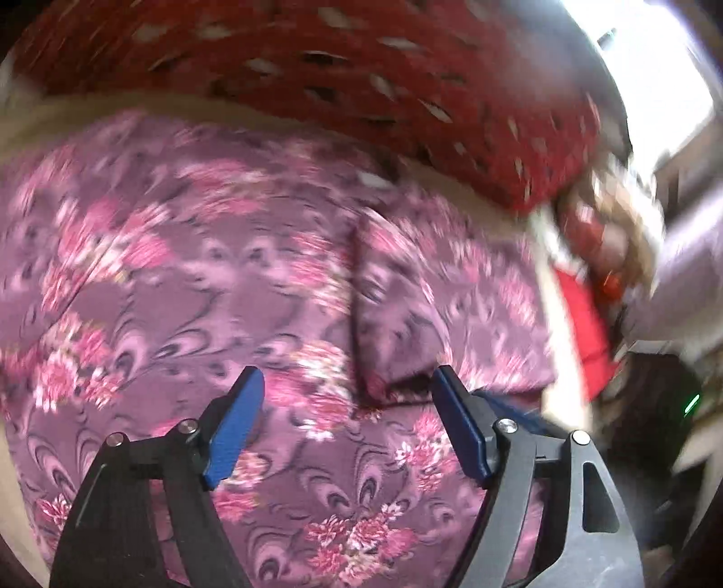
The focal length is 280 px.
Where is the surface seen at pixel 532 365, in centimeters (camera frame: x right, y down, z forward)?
(21.7, 8.3, 27.4)

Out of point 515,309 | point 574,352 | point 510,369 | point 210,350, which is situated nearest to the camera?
point 210,350

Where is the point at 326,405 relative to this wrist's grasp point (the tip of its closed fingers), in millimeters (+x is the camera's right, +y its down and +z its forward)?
(-13, 27, 15)

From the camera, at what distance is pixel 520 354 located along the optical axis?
0.267m

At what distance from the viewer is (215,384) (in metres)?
0.121

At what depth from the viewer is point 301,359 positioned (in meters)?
0.150

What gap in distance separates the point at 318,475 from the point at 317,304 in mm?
101

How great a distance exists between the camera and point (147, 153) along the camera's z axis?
137mm

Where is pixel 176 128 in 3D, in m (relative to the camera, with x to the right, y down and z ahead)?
(-0.138, -0.133, 0.157)

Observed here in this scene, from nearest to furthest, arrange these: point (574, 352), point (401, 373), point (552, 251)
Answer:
point (401, 373), point (574, 352), point (552, 251)

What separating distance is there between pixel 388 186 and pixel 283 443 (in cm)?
22.7

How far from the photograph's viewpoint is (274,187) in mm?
185

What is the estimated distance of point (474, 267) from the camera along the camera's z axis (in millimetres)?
281

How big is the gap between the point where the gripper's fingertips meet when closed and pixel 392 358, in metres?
0.038

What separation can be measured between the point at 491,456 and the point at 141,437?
144 millimetres

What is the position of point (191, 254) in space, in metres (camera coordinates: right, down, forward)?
(-0.093, -0.024, 0.142)

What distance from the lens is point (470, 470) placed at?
0.066m

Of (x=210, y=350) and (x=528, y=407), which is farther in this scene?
(x=528, y=407)

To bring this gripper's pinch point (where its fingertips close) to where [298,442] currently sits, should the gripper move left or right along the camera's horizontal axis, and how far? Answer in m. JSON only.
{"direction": "left", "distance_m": 0.028}

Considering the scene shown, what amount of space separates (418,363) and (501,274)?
222 millimetres

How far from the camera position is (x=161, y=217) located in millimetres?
137

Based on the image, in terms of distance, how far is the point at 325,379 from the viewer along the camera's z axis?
15.2 centimetres

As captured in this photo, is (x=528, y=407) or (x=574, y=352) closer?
(x=528, y=407)

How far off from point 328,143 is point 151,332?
225mm

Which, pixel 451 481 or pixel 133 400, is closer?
pixel 133 400

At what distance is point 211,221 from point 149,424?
123 millimetres

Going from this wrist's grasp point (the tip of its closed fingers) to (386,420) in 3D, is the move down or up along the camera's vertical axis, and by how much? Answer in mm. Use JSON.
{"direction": "down", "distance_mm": 43}
